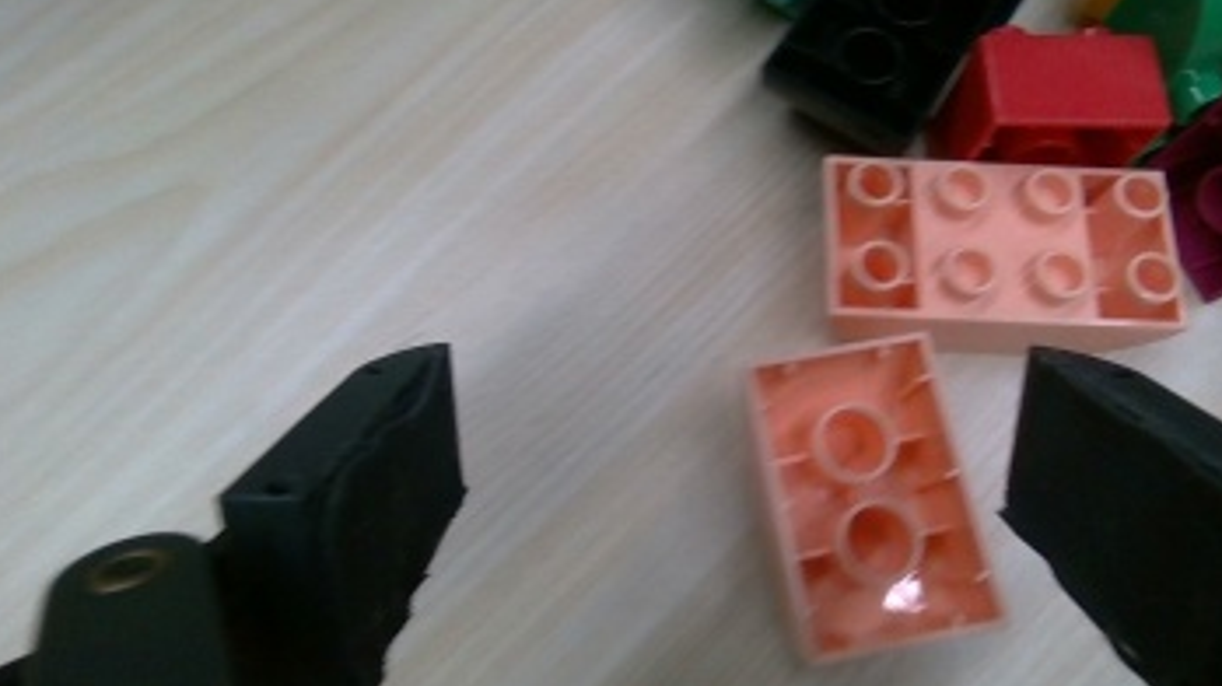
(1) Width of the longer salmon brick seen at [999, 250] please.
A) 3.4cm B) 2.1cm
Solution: A
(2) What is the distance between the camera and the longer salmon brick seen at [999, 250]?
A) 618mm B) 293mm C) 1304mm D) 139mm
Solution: D
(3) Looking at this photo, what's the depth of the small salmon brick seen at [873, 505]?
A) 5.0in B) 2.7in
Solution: A
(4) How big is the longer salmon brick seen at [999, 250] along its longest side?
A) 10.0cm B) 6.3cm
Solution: B
